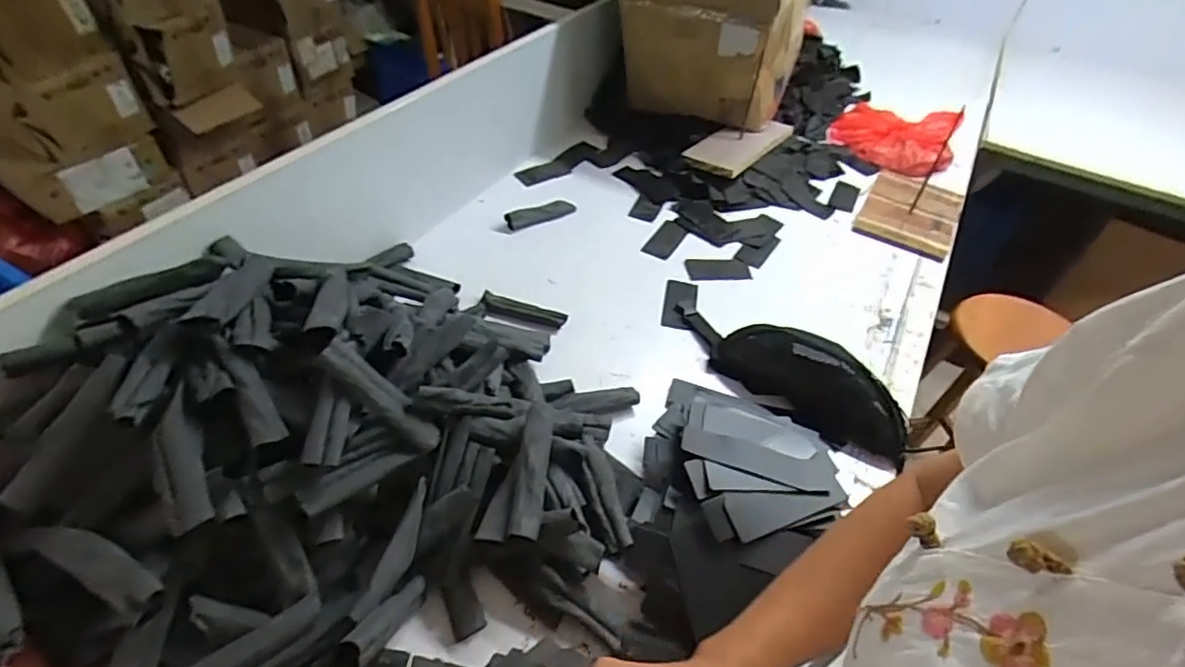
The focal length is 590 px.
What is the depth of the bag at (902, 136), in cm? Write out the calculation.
Edge pixels: (827, 136), (949, 145)
Real size ≈ 30.5 cm
Size in pixels = √((949 − 827)² + (145 − 136)²) = 122 px
Depth = focal length × real size ÷ size in pixels = 590 × 30.5 ÷ 122 = 147.5 cm
